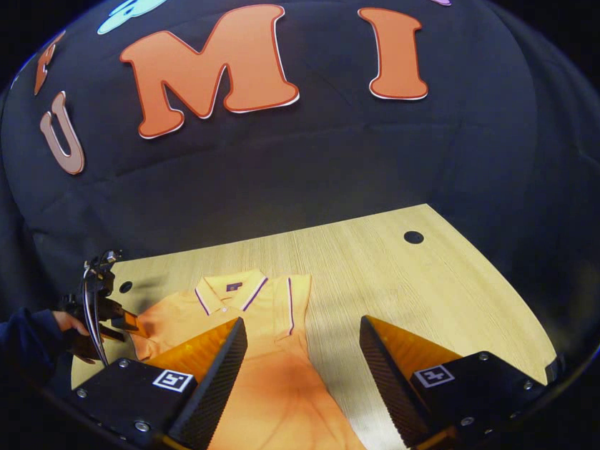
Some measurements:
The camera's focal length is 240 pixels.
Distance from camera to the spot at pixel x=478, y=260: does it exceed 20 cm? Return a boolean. True
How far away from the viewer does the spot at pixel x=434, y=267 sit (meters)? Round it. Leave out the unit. 0.43
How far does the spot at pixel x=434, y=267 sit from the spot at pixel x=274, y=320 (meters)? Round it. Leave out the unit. 0.36
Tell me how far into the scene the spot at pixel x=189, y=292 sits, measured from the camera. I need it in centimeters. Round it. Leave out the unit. 47
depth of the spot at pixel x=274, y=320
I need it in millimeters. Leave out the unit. 386
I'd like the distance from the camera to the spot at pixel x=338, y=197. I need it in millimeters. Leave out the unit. 573
